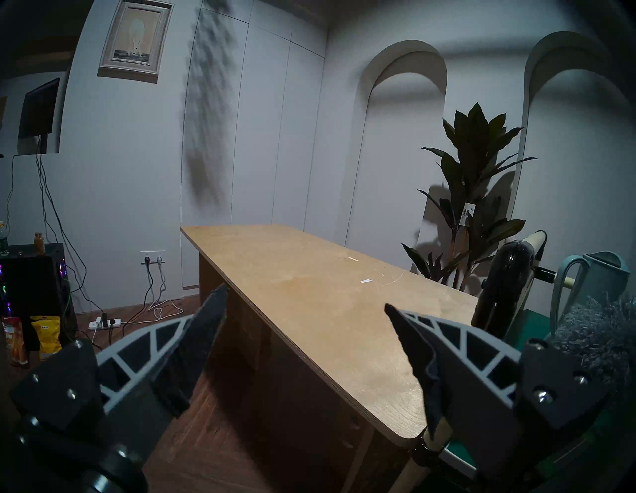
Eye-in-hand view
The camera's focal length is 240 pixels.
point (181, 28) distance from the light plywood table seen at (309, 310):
80.8 in
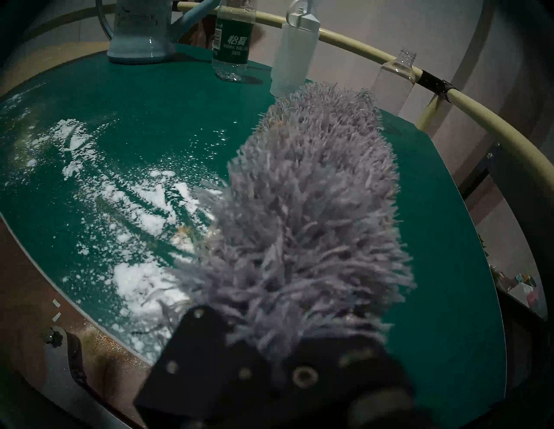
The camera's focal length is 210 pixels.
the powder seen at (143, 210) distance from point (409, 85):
15.8 in
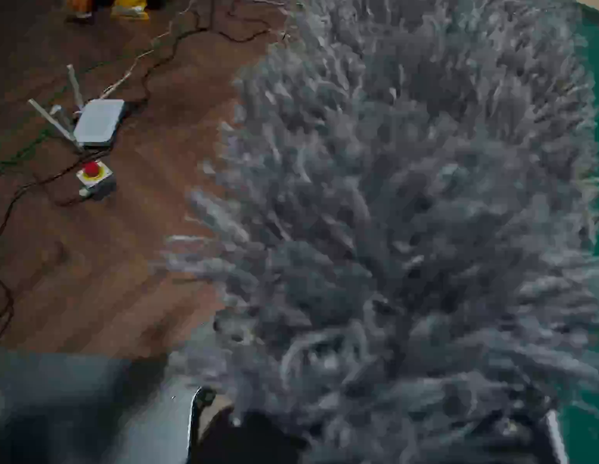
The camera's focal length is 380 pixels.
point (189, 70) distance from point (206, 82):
4.2 in
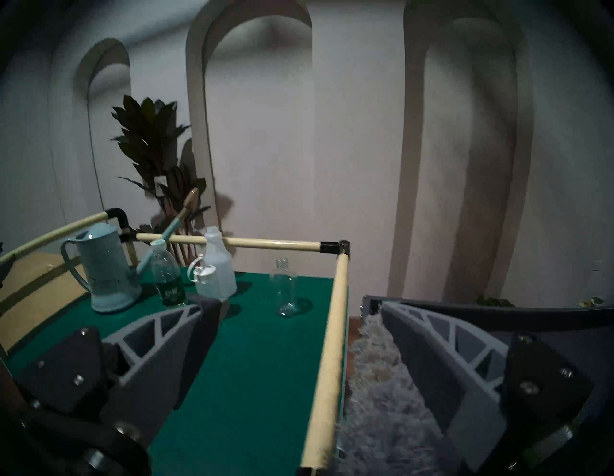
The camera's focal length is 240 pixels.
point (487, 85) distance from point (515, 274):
47.4 in
